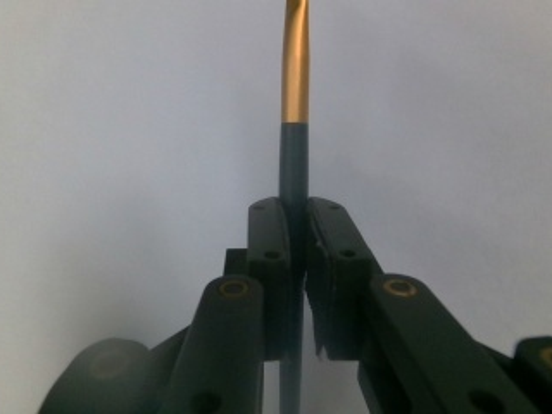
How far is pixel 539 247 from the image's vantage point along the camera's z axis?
0.437 feet

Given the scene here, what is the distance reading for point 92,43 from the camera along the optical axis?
0.570 feet

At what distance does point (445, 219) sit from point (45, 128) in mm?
174

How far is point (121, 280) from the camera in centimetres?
14.7

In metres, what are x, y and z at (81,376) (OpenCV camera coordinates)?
(-0.027, 0.023, 0.050)

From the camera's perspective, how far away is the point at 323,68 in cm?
15.8

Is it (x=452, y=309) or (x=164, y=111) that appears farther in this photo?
(x=164, y=111)

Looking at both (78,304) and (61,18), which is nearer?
(78,304)

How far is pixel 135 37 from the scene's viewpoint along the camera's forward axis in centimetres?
17.2

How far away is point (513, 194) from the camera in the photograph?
0.14 m

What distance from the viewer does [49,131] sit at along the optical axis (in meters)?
0.17

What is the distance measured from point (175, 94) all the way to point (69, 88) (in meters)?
0.05

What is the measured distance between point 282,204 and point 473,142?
3.69 inches

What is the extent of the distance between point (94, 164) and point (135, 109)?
0.03m

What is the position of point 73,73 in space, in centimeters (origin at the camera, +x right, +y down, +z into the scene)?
(-9.5, -6.3, 17.1)

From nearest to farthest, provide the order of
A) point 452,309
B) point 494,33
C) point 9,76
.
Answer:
point 452,309 < point 494,33 < point 9,76

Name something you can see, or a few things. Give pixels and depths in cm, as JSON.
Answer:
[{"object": "dark pencil", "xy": [292, 164], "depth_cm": 8.7}]

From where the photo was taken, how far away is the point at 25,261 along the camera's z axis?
154 mm
